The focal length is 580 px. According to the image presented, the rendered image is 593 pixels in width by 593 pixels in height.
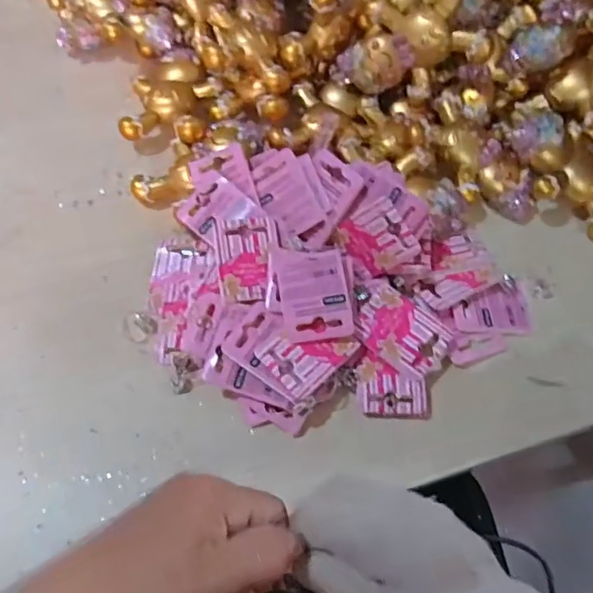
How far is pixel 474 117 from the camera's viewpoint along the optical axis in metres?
0.503

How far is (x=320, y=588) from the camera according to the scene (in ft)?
0.930

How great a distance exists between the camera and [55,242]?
17.91 inches

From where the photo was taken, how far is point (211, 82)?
0.510 meters

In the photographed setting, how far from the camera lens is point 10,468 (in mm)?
371

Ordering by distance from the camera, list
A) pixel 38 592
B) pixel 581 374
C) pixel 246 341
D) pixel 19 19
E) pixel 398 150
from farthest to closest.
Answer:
1. pixel 19 19
2. pixel 398 150
3. pixel 581 374
4. pixel 246 341
5. pixel 38 592

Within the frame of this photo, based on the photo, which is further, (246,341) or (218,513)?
(246,341)

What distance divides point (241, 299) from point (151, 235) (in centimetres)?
11.0

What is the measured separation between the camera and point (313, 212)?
1.382ft

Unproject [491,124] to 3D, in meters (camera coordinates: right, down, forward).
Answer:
(0.165, -0.147, 0.506)

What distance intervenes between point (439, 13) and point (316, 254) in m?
0.220

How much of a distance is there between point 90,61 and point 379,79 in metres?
0.286

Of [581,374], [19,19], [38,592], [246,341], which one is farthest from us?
[19,19]

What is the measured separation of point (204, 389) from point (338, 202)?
0.163m

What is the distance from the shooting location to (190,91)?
506 millimetres

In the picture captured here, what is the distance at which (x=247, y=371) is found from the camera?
1.273 feet

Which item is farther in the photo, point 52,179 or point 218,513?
point 52,179

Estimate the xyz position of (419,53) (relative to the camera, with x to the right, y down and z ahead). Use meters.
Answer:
(0.096, -0.193, 0.467)

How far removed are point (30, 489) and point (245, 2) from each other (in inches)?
16.96

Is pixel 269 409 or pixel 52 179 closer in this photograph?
pixel 269 409

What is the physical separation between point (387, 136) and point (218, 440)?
28.1 cm

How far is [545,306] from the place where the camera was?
1.486 ft

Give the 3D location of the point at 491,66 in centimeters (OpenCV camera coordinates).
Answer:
(16.4, -19.6, 50.3)
